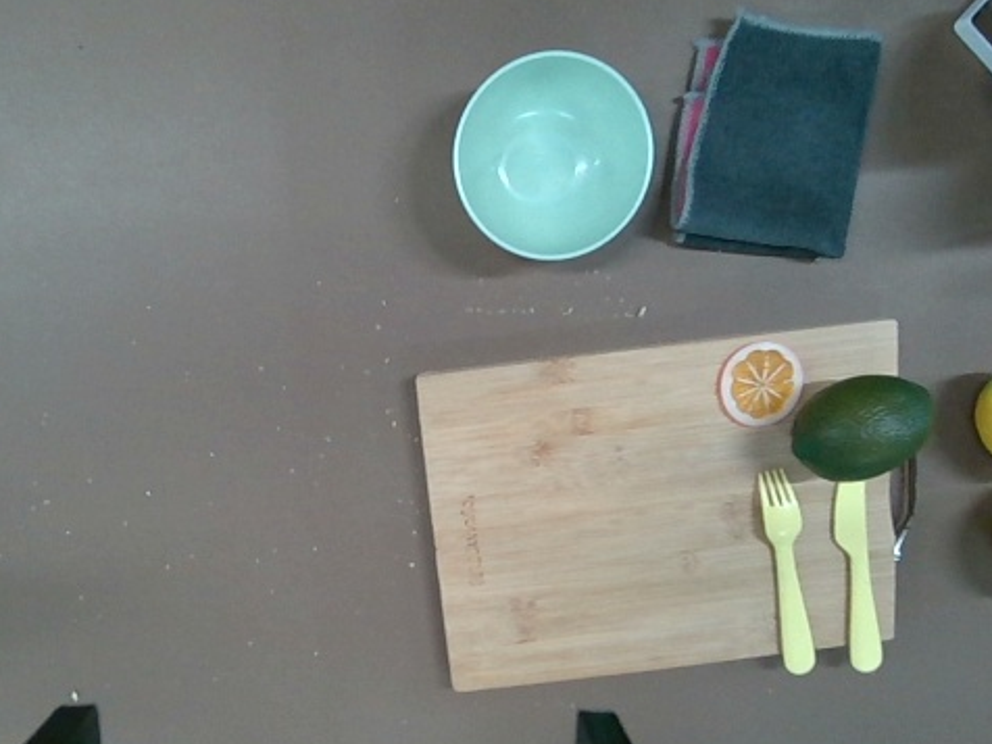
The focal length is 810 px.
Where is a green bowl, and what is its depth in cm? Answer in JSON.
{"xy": [553, 142], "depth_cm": 51.3}
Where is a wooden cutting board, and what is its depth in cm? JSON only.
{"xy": [605, 549], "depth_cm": 57.1}
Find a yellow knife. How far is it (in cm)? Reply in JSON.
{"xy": [849, 494], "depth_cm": 55.8}
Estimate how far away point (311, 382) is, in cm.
56.2
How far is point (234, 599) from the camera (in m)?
0.60
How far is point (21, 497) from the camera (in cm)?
57.9
